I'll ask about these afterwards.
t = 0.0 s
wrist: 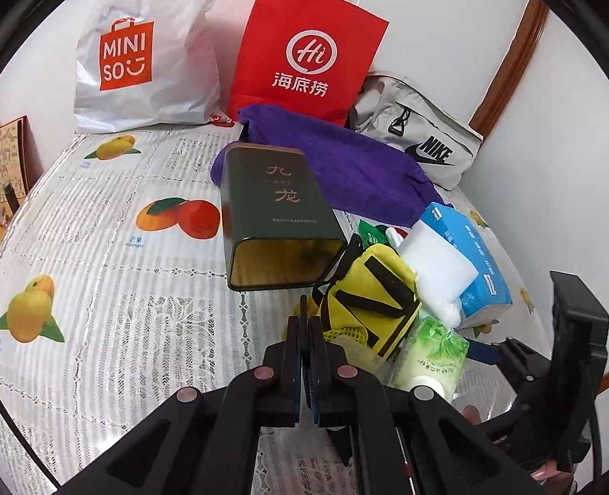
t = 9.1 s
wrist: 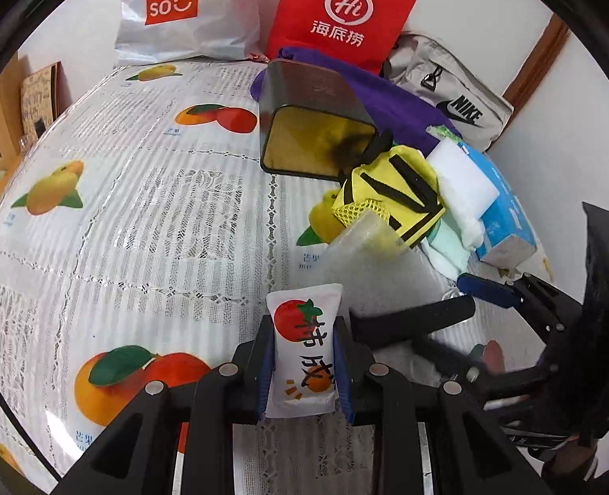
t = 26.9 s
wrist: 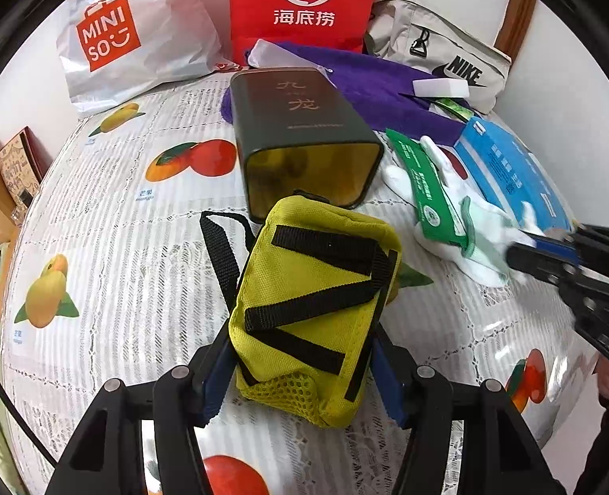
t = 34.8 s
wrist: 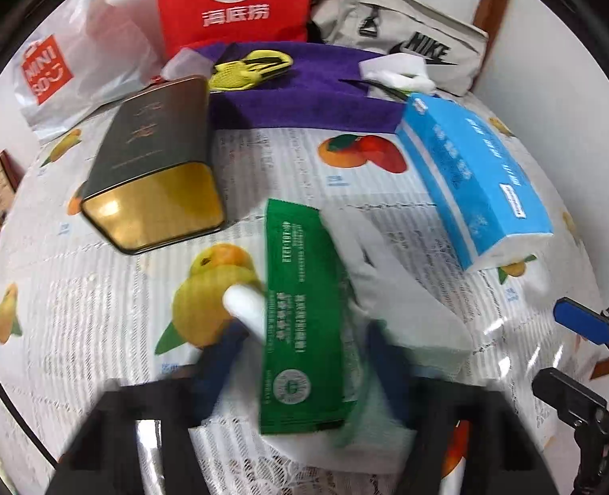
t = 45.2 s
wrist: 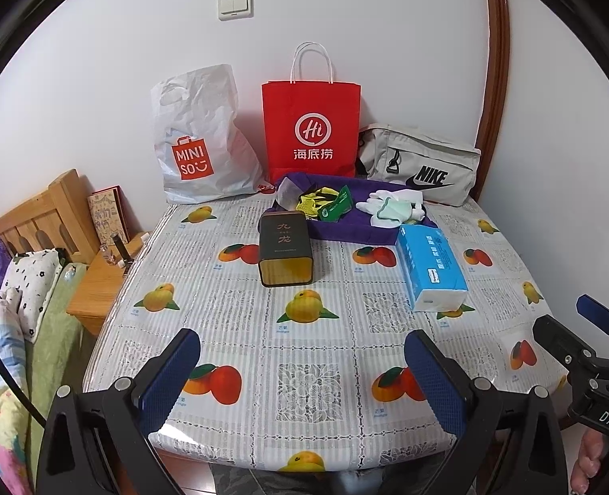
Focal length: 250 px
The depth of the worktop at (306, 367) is 28.3cm.
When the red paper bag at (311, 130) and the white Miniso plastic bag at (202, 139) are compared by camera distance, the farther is the red paper bag.
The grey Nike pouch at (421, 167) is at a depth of 55.0cm.
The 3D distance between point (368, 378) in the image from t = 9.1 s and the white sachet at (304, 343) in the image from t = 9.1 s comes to 3.9cm.
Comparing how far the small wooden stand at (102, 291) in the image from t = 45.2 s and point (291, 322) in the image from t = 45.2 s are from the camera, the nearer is point (291, 322) in the image from t = 45.2 s.
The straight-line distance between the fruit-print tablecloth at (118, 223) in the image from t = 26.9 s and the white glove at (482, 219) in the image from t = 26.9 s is 29.6cm.
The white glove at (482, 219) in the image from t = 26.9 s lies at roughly 17.1cm from the camera.
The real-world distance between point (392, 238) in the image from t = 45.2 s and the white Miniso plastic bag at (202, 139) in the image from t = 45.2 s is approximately 43.2cm.
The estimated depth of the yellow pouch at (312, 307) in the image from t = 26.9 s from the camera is 10.2cm.
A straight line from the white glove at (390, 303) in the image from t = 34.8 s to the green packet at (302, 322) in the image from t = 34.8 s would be 4.9cm long.
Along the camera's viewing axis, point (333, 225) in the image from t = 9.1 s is 17.5cm out.
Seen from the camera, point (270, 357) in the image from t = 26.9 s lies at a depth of 9.1cm.
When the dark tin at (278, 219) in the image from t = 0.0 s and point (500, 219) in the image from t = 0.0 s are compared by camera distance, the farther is point (500, 219) in the image from t = 0.0 s.
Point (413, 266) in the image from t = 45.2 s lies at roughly 35.4cm from the camera.
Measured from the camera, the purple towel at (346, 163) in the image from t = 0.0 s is 38.5cm away.
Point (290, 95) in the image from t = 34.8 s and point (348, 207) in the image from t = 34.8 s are 11.5cm apart.
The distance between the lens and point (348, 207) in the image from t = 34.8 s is 16.2cm.
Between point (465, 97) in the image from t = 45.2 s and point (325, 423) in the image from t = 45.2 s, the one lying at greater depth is point (465, 97) in the image from t = 45.2 s.
